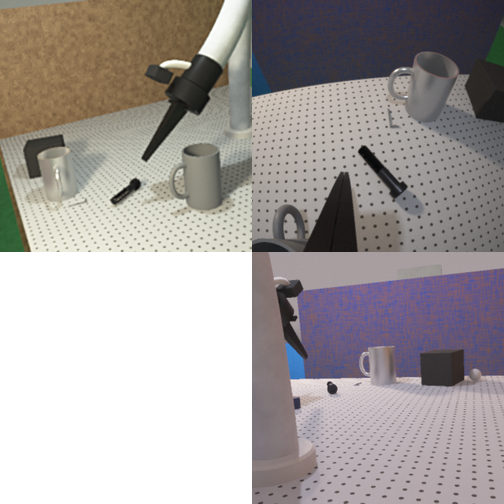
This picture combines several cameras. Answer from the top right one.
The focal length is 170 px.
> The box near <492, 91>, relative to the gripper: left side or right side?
Right
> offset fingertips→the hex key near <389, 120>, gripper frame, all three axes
Right 6.7 cm, up 3.1 cm, forward 14.7 cm
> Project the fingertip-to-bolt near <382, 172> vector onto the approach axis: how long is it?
6.7 cm
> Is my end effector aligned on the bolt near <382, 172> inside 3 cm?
No
